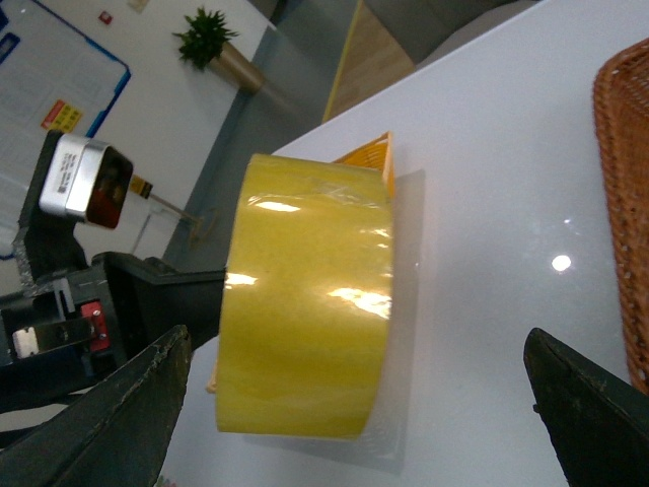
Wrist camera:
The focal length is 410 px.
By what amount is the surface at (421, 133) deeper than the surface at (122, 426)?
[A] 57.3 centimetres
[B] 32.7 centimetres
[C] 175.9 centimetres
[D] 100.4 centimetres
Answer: [A]
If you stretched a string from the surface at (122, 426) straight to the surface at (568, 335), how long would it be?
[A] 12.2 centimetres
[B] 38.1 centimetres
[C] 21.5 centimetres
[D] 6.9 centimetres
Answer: [B]
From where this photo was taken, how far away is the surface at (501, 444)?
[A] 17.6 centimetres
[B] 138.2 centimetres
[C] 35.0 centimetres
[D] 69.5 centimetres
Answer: [C]
